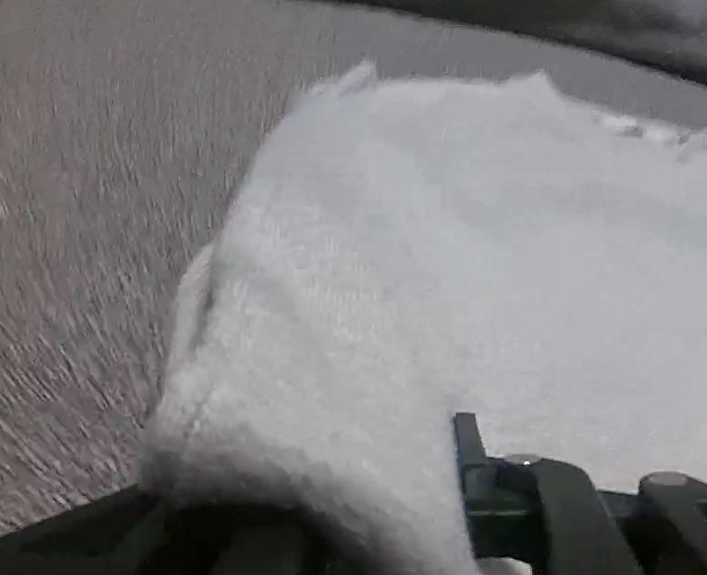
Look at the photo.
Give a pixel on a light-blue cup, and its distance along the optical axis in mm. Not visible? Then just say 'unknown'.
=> unknown
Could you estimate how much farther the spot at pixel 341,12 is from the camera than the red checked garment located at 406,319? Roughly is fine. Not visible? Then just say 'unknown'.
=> unknown
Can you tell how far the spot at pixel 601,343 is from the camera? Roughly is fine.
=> 232 mm
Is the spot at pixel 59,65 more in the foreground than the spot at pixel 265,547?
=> No
